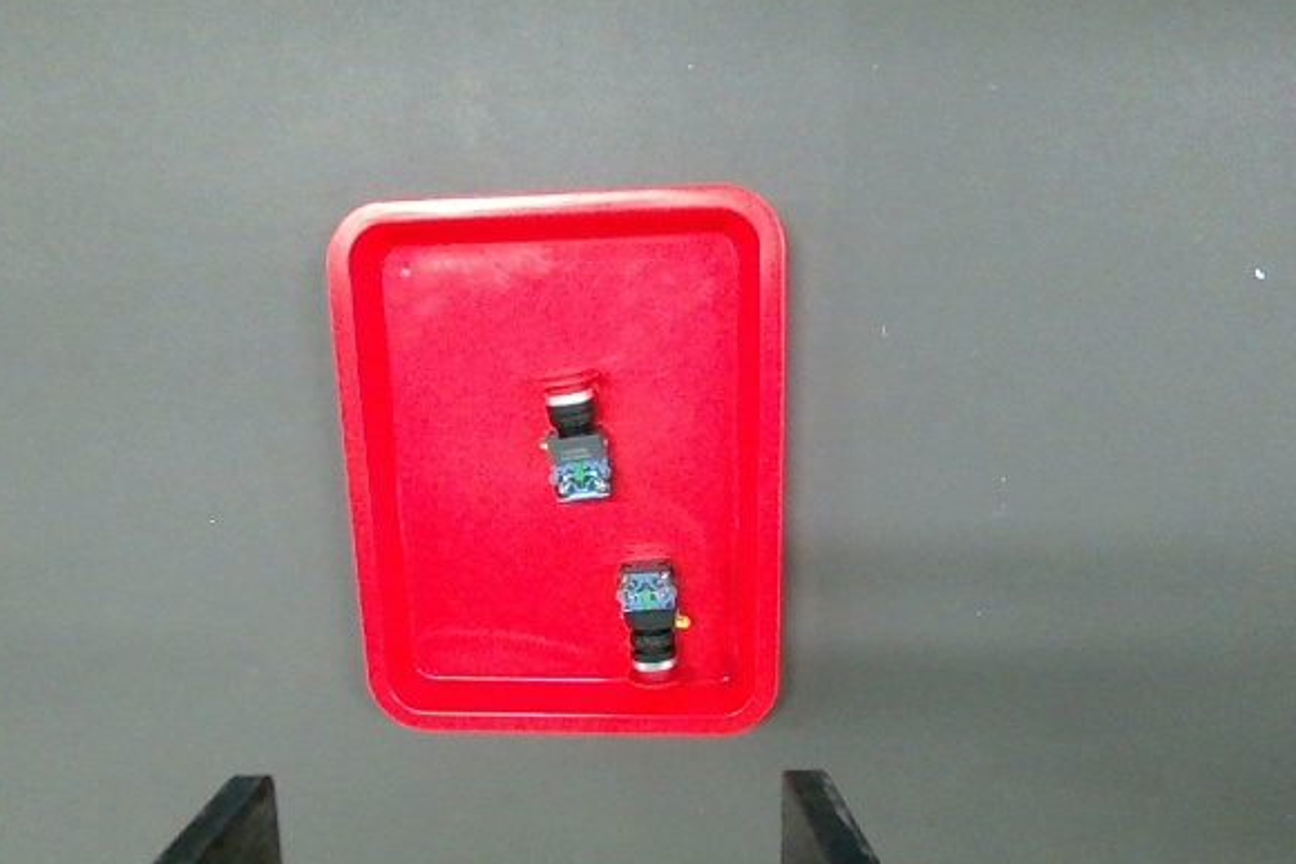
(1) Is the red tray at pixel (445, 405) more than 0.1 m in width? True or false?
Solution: true
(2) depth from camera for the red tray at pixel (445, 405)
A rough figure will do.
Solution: 55 cm
